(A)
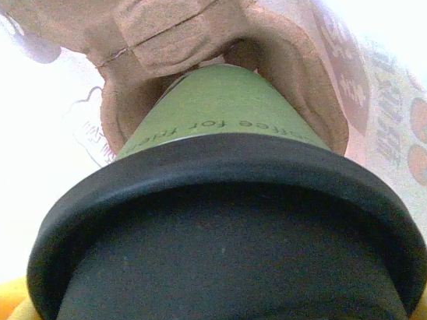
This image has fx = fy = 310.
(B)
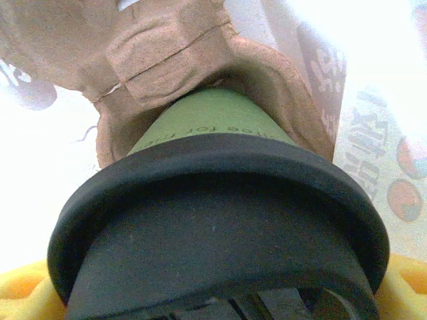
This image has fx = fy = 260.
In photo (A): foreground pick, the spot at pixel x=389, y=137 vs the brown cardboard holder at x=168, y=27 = The brown cardboard holder at x=168, y=27
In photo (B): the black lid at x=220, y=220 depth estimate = 0.048 m
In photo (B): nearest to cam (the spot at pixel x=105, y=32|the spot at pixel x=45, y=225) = The spot at pixel x=105, y=32
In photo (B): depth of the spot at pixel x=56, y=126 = 0.169 m
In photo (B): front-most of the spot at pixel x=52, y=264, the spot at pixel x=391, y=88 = The spot at pixel x=52, y=264
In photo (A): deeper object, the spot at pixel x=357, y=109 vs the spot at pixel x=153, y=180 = The spot at pixel x=357, y=109
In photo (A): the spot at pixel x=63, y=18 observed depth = 0.130 m
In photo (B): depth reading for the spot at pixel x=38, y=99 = 0.163 m
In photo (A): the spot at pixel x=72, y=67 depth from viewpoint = 0.182 m
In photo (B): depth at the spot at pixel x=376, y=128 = 0.161 m
